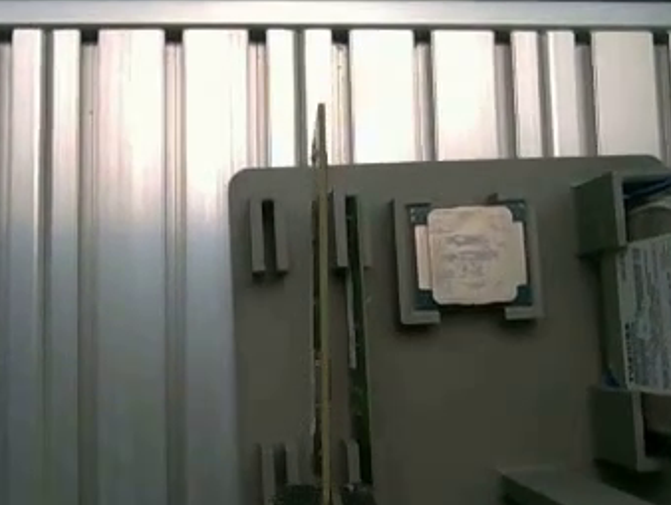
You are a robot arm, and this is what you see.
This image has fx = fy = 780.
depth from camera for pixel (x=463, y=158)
376 mm

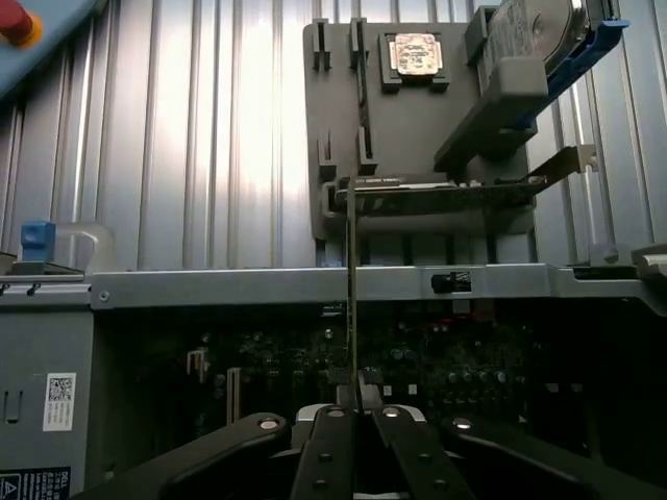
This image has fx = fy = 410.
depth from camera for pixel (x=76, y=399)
189 mm

